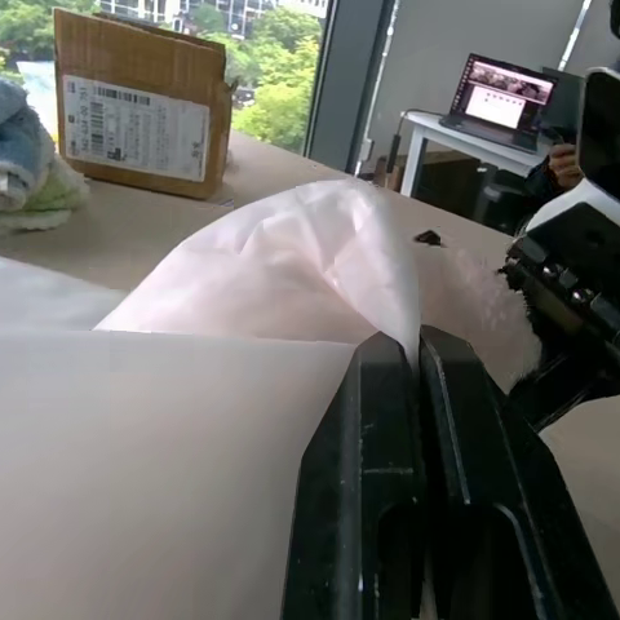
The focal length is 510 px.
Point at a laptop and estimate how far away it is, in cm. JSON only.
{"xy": [506, 97], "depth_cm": 100.8}
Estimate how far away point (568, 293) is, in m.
0.14
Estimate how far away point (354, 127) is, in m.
1.06
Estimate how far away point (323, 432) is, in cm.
7.0
